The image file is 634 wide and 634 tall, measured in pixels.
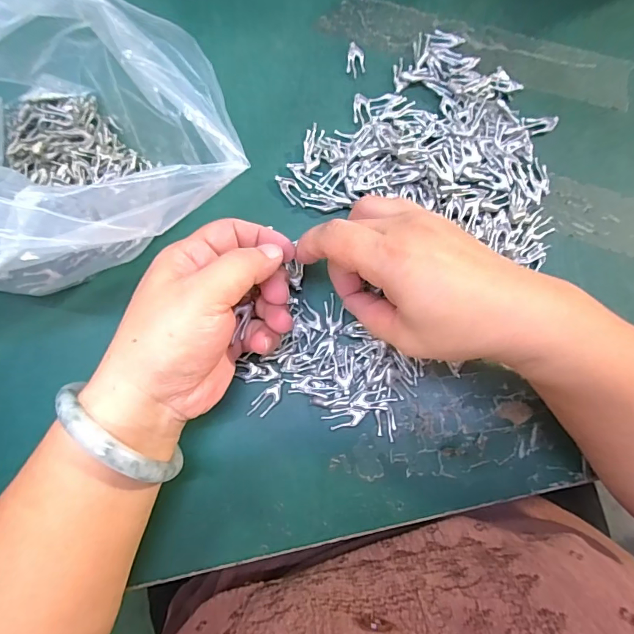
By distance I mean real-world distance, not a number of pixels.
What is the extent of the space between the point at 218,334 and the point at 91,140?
0.19m

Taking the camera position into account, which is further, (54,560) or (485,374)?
(485,374)

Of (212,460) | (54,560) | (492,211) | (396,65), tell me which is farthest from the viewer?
(396,65)

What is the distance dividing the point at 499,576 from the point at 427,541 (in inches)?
2.30

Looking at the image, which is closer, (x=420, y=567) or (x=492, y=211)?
(x=420, y=567)

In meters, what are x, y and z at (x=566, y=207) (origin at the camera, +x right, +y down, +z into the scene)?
(0.172, -0.075, 0.305)

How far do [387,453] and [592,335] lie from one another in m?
0.13

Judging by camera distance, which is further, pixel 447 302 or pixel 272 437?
pixel 272 437

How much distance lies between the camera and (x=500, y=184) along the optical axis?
0.30m

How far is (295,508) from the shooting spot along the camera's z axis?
26.0 cm

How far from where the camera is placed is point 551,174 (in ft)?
1.01

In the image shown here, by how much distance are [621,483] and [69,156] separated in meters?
0.38

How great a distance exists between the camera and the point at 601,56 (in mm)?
329

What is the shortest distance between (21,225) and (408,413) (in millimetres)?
224

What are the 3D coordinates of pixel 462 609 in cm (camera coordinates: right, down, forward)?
(5.8, 11.8, 17.8)

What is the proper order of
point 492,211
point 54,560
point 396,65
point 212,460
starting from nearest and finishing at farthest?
point 54,560, point 212,460, point 492,211, point 396,65

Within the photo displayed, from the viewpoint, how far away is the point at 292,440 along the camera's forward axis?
0.27m

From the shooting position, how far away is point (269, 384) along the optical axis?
274mm

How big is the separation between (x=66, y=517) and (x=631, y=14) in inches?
19.31

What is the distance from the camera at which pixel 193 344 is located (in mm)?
197

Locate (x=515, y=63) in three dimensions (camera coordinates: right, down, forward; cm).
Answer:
(14.5, -18.5, 32.4)

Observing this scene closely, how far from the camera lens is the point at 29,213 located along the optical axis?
7.35 inches

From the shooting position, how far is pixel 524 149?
0.31 meters
